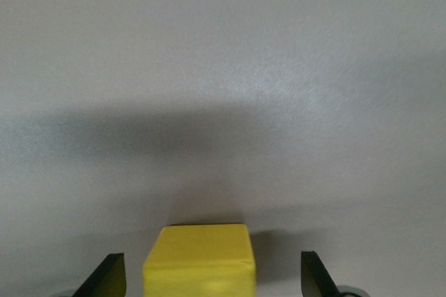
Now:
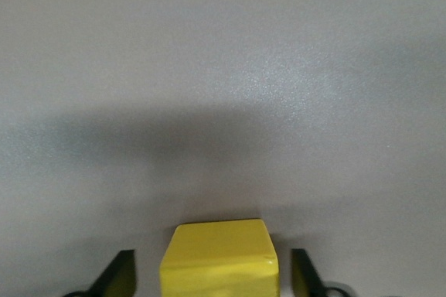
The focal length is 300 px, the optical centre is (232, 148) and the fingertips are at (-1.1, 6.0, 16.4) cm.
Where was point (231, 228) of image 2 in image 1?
[214, 232]
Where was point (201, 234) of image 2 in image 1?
[185, 236]
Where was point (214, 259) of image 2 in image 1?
[195, 261]
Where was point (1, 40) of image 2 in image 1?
[0, 41]
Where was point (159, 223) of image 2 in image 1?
[147, 223]
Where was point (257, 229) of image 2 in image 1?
[238, 234]
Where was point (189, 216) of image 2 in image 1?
[176, 217]
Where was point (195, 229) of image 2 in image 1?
[180, 231]
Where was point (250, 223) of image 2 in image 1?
[233, 228]
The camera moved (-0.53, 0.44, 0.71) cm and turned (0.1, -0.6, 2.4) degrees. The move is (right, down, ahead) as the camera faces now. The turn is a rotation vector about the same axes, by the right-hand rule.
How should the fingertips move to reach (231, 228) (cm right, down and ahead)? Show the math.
Same point in image 1: (214, 232)
Lens distortion: small
With the camera's turn undone = (214, 232) rotated by (-0.1, 0.6, -2.4) degrees = (221, 233)
Parallax in x = 221 − 231 = -10 px
Pixels from centre = 221 − 232 = -11 px
Depth = (focal length × move right − pixels from centre × move ahead) ÷ parallax = (300 × (-0.53) − (-11) × 0.71) ÷ (-10) = (-159 − (-7.81)) ÷ (-10) = -151.19 ÷ (-10) = 15.1 cm
Right of the camera = (x − centre x) × depth ÷ focal length = (231 − 232) × 15.1 ÷ 300 = -0.1 cm
Down from the camera = (y − centre y) × depth ÷ focal length = (228 − 148) × 15.1 ÷ 300 = 4.0 cm
Offset = (right, down, depth) − fingertips = (-0.1, 4.0, 15.1) − (-1.1, 6.0, 16.4) = (1.0, -2.0, -1.3) cm
Would closing now pinch that exact spot? no
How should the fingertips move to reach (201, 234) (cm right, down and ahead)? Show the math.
Same point in image 1: (185, 236)
Lens distortion: small
With the camera's turn undone = (185, 236) rotated by (-0.1, 0.6, -2.4) degrees = (192, 238)
Parallax in x = 192 − 201 = -9 px, too small to triangulate
Estimated depth ≈ 15.4 cm
Right of the camera = (x − centre x) × depth ÷ focal length = (201 − 232) × 15.4 ÷ 300 = -1.6 cm
Down from the camera = (y − centre y) × depth ÷ focal length = (234 − 148) × 15.4 ÷ 300 = 4.4 cm
Offset = (right, down, depth) − fingertips = (-1.6, 4.4, 15.4) − (-1.1, 6.0, 16.4) = (-0.5, -1.6, -1.0) cm
Would closing now pinch that exact spot? maybe
